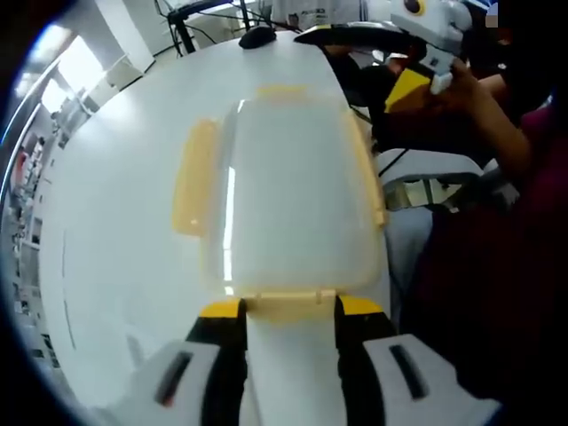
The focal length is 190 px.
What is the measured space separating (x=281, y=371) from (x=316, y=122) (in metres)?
0.22

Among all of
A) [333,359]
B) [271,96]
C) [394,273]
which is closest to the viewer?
[333,359]

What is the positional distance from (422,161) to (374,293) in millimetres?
265

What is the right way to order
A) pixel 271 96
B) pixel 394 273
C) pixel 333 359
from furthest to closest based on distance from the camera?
pixel 394 273, pixel 271 96, pixel 333 359

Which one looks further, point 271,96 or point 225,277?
point 271,96

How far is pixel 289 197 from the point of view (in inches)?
5.70

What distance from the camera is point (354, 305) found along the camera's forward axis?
0.289 ft

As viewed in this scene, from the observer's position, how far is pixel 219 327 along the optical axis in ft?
0.23

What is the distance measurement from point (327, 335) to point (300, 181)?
0.12 m

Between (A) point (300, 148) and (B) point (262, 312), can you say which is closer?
(B) point (262, 312)

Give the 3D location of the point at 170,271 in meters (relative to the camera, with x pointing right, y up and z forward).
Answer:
(-0.106, -0.054, 0.141)

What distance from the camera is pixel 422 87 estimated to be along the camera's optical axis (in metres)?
0.08

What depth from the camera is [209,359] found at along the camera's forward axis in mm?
48

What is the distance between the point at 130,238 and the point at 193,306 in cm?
11.3

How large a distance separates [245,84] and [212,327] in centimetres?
27.0

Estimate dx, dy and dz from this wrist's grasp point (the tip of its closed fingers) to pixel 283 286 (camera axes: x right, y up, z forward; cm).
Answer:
(0.0, -0.2, 0.1)

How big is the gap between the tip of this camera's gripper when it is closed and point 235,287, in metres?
0.04

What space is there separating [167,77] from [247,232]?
0.41 metres

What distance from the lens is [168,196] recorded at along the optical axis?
0.17 m

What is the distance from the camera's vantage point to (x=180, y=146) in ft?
0.61

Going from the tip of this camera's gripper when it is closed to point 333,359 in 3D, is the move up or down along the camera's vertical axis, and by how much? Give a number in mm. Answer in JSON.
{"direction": "down", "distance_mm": 64}

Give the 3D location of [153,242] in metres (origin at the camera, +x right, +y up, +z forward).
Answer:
(-0.133, -0.031, 0.151)

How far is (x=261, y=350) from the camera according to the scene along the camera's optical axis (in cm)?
11.5

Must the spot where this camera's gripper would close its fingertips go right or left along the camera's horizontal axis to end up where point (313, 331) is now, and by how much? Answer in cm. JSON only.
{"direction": "right", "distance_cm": 2.2}

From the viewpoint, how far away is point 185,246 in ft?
0.48

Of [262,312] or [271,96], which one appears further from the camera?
[271,96]

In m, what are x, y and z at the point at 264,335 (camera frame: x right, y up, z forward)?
(-0.017, -0.093, 0.119)
